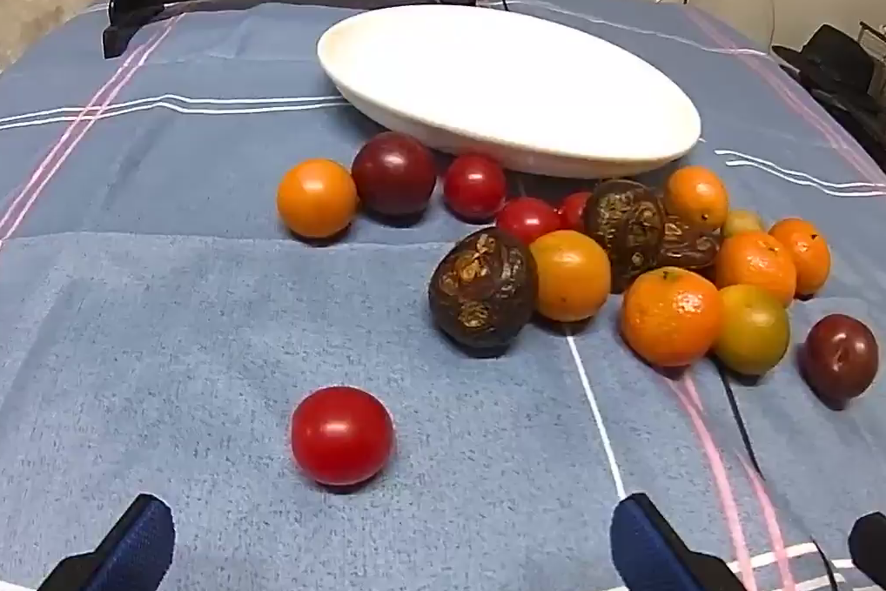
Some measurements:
(1) Tell me the distance from the camera to the small red tomato located at (343,429).
a) 15 centimeters
b) 9 centimeters
Solution: a
(2) Would the small red tomato located at (343,429) make it through a 4.8 centimeters-wide passage?
a) No
b) Yes
Solution: b
(3) Checking: how far is the white plate from my camera right now?
a) 34 centimeters
b) 16 centimeters
c) 72 centimeters
Solution: a
